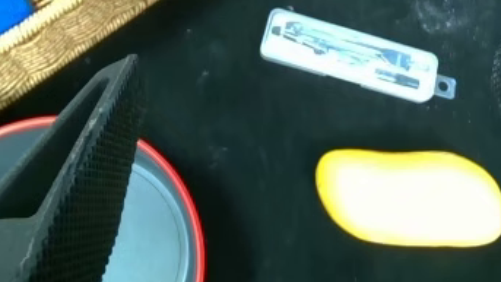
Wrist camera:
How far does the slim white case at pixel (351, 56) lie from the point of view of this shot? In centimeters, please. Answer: 33.2cm
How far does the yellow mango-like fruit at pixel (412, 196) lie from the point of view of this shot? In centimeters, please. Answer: 27.7cm
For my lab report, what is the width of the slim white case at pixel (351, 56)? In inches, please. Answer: 1.4in
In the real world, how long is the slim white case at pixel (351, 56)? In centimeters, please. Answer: 14.5cm
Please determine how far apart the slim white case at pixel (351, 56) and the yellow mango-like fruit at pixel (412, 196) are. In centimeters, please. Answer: 10.5cm
